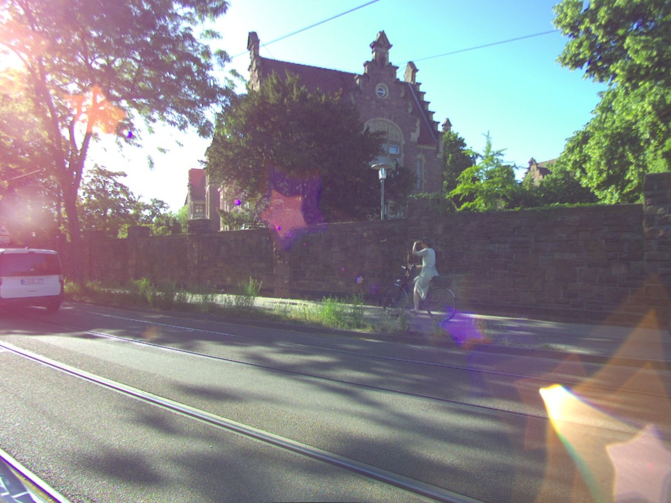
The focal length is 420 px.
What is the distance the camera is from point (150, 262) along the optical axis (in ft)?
59.6

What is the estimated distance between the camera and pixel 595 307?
27.7 feet

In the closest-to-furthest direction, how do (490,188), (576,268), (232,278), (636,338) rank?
(636,338)
(576,268)
(232,278)
(490,188)

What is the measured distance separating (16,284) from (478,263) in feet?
36.4

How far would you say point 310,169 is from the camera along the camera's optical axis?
1786 centimetres

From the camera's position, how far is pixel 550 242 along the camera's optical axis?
8928mm

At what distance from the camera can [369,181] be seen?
18.2 meters

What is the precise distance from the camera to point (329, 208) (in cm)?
1924

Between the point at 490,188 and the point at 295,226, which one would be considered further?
the point at 490,188

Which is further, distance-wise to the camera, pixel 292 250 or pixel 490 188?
pixel 490 188

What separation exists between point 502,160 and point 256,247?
39.4 m

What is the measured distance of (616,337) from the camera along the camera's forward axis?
7145 millimetres

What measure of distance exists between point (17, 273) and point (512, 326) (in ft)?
37.0

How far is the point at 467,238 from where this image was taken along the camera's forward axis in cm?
996

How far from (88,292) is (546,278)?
14.7 meters

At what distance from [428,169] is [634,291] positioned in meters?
30.9

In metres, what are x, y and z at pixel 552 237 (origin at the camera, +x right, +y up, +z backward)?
(4.51, 0.28, -8.90)

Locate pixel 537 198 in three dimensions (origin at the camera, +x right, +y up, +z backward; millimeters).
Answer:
(36277, 9316, -76790)

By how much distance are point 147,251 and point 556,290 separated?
1603 centimetres

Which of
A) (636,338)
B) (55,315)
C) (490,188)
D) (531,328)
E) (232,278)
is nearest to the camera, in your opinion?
(636,338)

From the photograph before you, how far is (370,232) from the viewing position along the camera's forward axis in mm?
11505

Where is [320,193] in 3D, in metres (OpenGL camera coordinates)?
(-0.75, 2.73, -20.19)

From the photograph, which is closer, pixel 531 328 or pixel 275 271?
pixel 531 328
